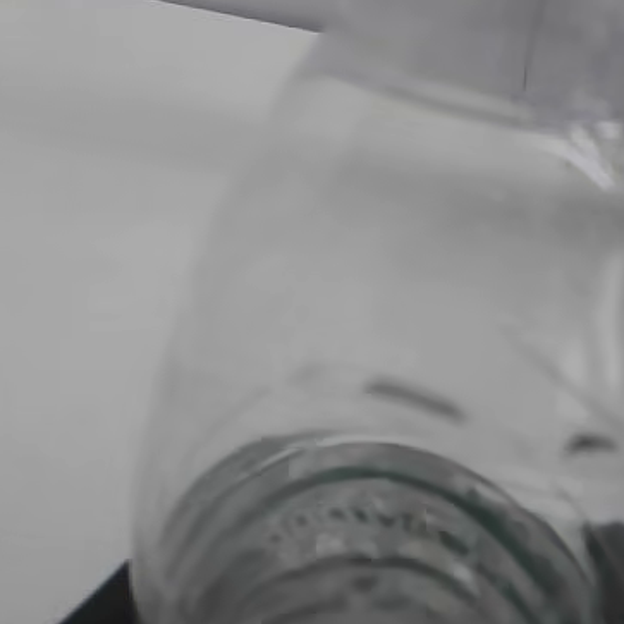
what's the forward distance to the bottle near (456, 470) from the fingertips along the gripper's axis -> 10.6 centimeters
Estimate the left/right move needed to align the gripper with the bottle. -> right 2.0 centimeters
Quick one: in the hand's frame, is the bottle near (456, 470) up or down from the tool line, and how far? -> down 4.2 centimeters
